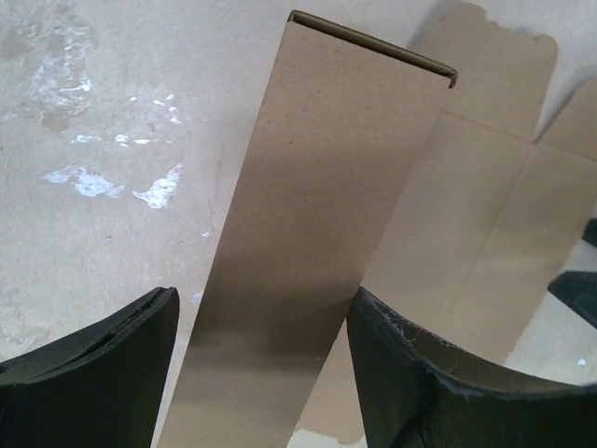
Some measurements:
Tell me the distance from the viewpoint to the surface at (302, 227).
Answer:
Its depth is about 12.4 cm.
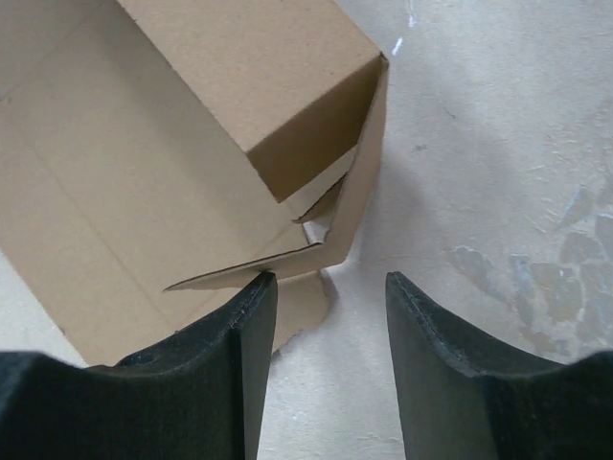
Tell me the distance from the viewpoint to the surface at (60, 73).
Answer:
Its depth is about 25.4 cm.
